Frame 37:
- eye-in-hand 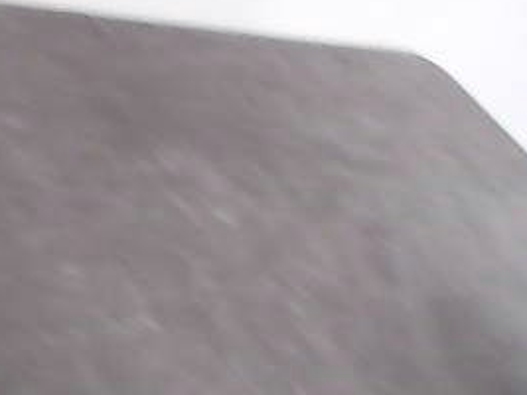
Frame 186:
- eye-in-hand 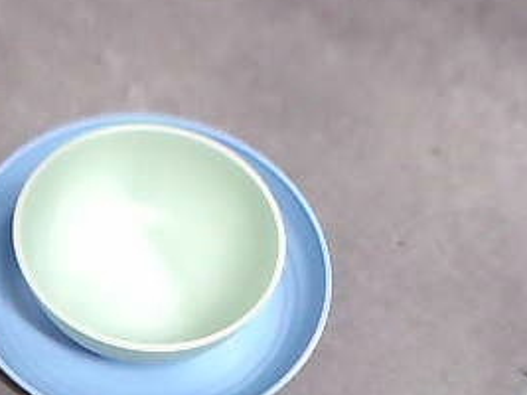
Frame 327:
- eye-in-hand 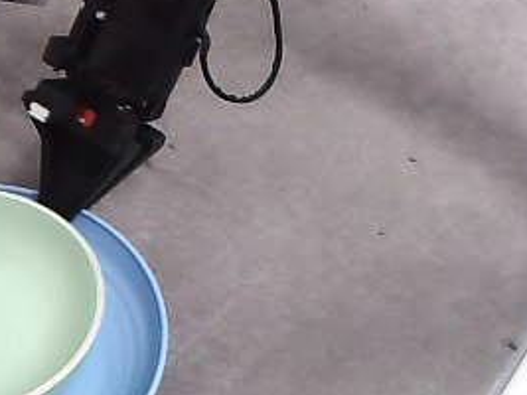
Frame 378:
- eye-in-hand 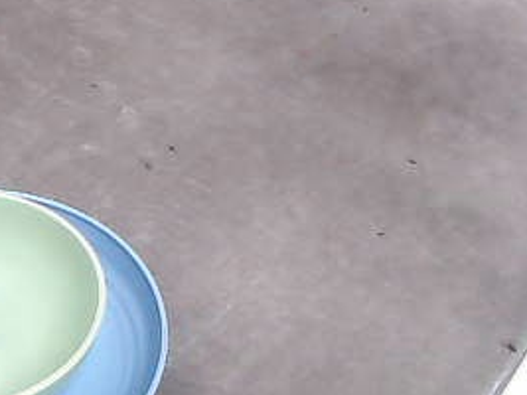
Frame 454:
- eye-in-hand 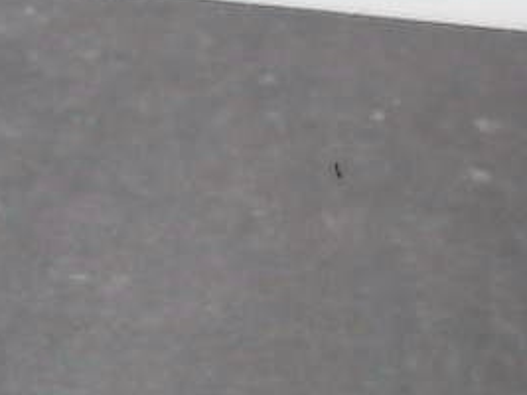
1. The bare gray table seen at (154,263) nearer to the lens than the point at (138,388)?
no
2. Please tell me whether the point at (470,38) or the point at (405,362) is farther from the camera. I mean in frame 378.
the point at (470,38)
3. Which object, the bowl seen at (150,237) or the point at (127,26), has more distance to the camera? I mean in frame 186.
the point at (127,26)
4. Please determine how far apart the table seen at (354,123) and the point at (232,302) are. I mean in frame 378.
approx. 7.9 in
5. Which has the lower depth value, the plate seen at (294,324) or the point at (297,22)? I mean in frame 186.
the plate seen at (294,324)
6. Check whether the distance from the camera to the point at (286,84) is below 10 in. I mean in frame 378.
no
